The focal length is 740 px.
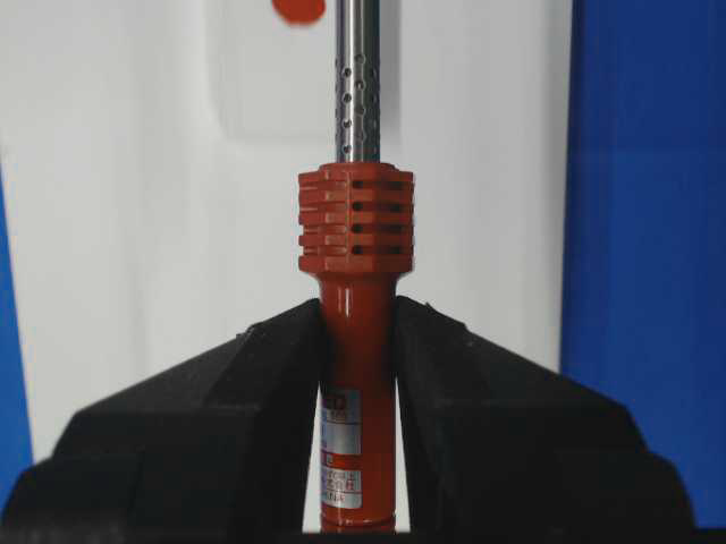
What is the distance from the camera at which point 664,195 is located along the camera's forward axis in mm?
315

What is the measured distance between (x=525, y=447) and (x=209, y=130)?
0.227 metres

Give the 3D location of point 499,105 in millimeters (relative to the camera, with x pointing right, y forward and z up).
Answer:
(56, 293, 70)

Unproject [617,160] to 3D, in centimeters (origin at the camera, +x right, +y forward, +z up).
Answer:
(10.9, 30.9, 5.2)

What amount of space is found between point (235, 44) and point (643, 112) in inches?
6.65

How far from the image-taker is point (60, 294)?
11.40 inches

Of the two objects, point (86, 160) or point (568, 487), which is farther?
point (86, 160)

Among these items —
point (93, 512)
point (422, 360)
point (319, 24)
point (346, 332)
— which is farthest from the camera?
point (319, 24)

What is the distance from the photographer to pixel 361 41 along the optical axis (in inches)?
6.04

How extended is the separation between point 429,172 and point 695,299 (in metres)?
0.135

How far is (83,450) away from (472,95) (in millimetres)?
243

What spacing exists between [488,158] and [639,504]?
238 millimetres

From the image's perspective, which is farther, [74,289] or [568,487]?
[74,289]

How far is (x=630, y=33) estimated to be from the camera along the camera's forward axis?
29.9 centimetres

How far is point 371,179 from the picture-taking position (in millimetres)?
148

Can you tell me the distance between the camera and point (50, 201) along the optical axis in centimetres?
28.0

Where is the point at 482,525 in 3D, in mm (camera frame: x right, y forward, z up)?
(12, 70, -23)

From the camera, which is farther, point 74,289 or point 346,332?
point 74,289

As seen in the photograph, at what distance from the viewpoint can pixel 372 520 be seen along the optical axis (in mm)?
152

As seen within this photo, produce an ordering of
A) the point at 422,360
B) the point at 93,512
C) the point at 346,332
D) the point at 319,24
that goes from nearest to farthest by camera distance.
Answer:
the point at 93,512
the point at 422,360
the point at 346,332
the point at 319,24

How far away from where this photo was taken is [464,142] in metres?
0.294

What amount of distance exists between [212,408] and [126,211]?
0.217m

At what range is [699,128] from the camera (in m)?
0.312
